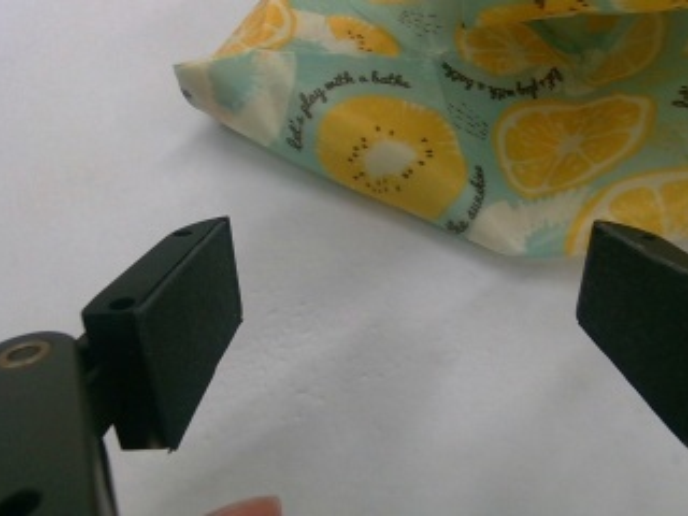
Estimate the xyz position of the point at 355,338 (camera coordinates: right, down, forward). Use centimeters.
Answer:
(0.4, 2.4, 14.0)

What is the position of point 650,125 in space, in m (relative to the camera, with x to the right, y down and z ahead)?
(0.091, -0.039, 0.131)

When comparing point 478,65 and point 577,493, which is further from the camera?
point 478,65

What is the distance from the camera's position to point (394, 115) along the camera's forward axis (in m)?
0.15

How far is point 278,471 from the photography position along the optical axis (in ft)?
0.41

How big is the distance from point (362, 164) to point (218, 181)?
0.06 m

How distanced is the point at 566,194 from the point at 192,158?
135 mm

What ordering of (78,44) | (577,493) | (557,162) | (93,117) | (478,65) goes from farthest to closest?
(78,44), (93,117), (478,65), (557,162), (577,493)

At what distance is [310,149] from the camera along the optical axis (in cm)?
15.4

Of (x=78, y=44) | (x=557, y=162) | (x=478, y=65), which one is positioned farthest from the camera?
(x=78, y=44)

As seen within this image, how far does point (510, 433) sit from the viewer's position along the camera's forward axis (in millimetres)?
121

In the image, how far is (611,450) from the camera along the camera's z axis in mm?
116

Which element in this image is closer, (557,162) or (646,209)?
(646,209)

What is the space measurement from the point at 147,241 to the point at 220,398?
6.4 centimetres

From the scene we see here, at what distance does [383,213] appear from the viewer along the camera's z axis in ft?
0.53

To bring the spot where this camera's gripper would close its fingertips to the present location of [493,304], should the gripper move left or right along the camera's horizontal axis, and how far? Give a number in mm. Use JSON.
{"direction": "right", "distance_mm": 33}

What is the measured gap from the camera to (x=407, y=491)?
0.388ft

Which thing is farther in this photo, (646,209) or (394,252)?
(394,252)

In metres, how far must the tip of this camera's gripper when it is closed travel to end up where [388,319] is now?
0.04

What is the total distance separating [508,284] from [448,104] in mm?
62

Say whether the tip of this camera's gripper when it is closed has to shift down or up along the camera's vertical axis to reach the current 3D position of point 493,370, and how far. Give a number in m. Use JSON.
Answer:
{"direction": "down", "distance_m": 0.037}

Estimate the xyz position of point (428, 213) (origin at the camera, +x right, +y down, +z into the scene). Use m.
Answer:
(0.027, -0.014, 0.143)

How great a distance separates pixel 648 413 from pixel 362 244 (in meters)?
0.10

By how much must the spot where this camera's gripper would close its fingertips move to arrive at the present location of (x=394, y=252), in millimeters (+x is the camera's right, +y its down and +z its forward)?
(4, 3, 45)

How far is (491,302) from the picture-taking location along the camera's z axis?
14.0cm

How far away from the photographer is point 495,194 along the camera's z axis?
13.8cm
